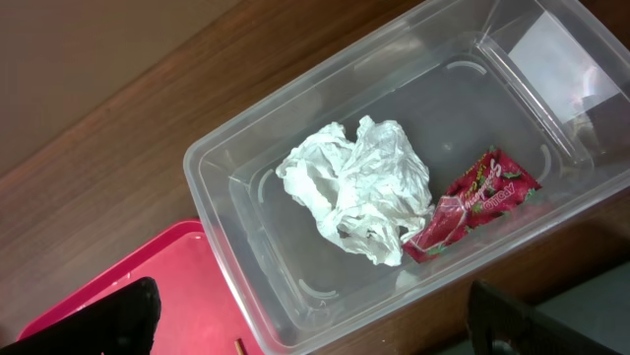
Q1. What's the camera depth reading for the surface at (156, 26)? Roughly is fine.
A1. I'd say 38 cm.

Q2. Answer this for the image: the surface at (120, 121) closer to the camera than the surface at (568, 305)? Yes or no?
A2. No.

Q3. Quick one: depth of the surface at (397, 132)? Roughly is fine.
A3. 31 cm.

